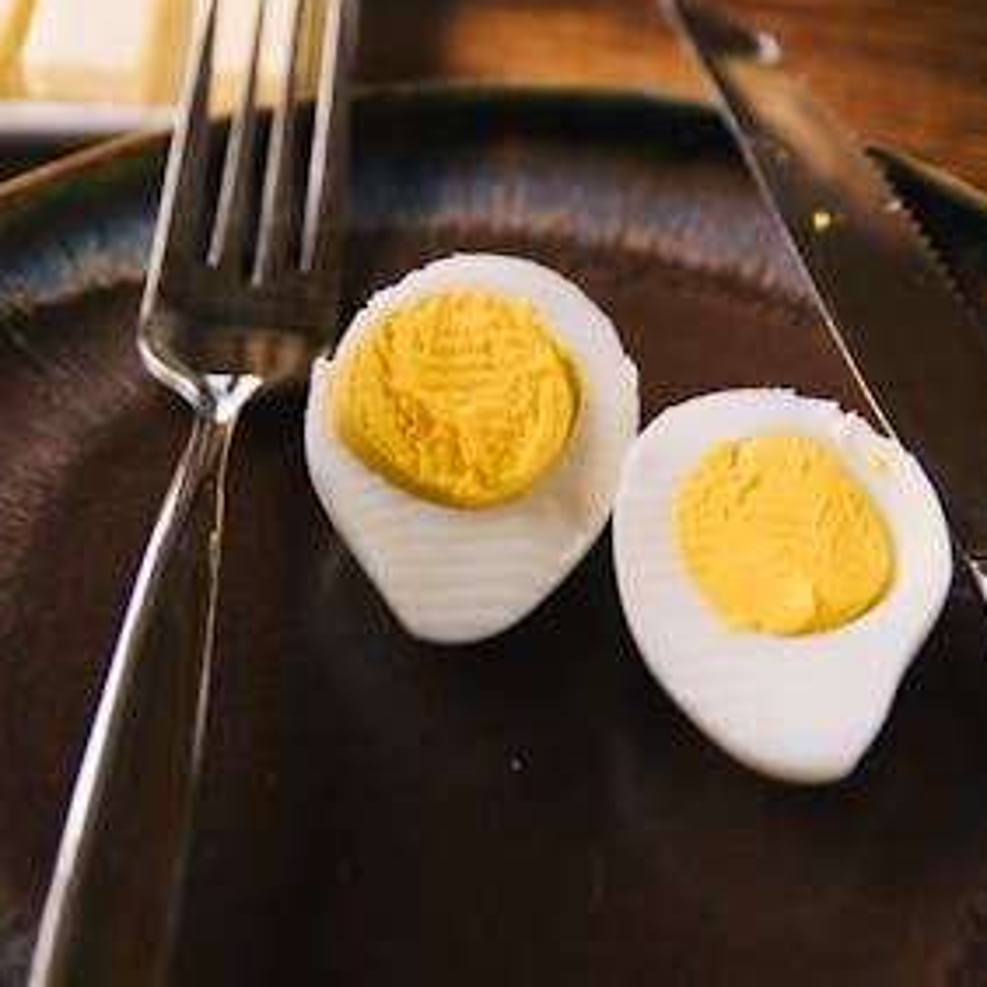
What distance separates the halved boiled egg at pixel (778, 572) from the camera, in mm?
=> about 317 millimetres
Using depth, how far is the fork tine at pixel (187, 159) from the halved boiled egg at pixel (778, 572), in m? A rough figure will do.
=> about 0.11 metres
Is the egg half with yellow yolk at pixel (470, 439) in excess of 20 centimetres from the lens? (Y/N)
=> Y
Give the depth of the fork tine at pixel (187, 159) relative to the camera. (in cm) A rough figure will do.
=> about 36 centimetres
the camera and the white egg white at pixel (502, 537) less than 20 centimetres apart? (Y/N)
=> N
